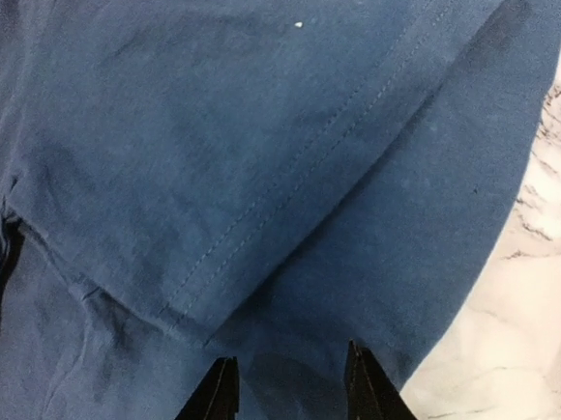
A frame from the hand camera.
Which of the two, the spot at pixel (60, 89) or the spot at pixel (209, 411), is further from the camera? The spot at pixel (60, 89).
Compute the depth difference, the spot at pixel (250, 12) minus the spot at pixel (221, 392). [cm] Around 2.9 centimetres.
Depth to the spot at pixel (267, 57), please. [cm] Around 10.4 centimetres.
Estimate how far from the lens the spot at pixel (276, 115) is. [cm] Around 10.3 centimetres.
